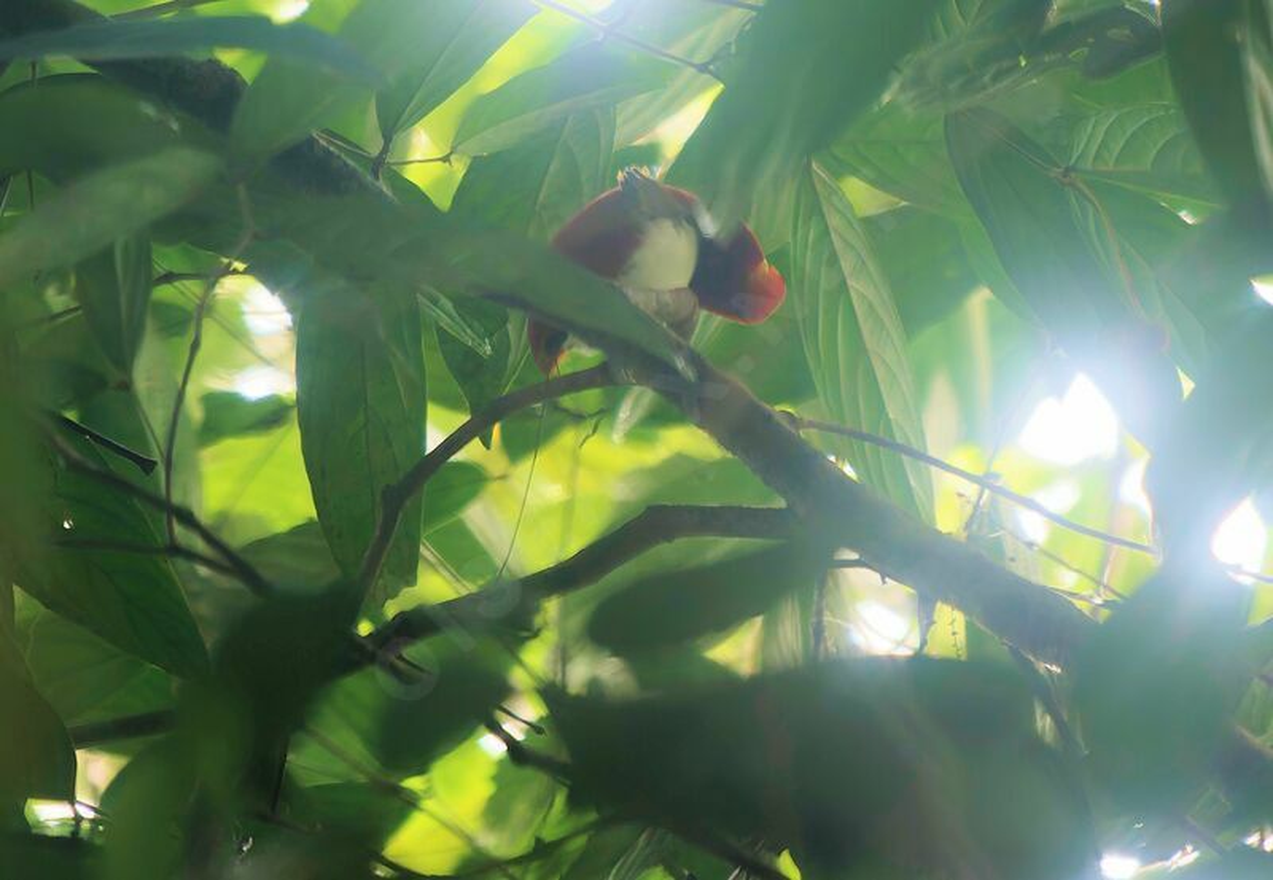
what depth is the red plumaged bird at (664,261) at
I need it in millimeters.
901
Does the broad green leaf at (855,341) or the spot at pixel (965,397) sit farther from the camera?
spot at pixel (965,397)
Depth reading at the spot at pixel (1125,172)? I need it in millimeters.
675
dist the red plumaged bird at (664,261) to the broad green leaf at (855,341)? I need it in millimeters.
172
Let me know the depth of the spot at pixel (511,131). I need it in millimeters.
745
Tell me how far into the scene the spot at pixel (1132,121) sits, measured from the camera. I need it in millimeters.
693
Calculate the distance from the spot at pixel (1132,121) to the spot at pixel (511,131). I need it in millimeters.
244
